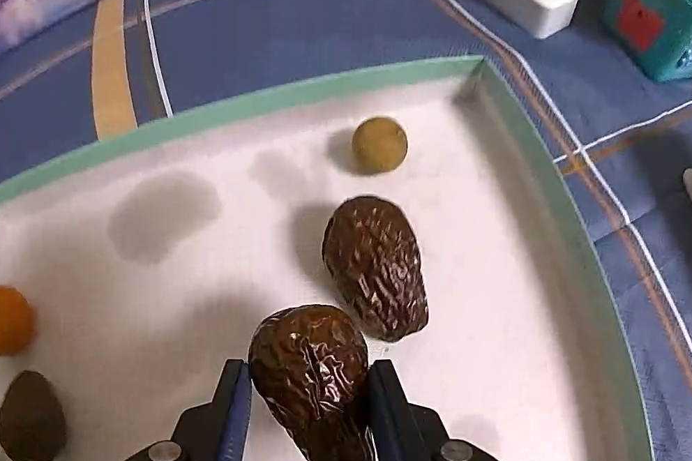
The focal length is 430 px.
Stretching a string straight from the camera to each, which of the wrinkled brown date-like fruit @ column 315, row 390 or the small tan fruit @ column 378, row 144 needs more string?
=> The small tan fruit
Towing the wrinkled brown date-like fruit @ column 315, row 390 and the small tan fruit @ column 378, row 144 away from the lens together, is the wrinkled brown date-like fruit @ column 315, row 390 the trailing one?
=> Yes
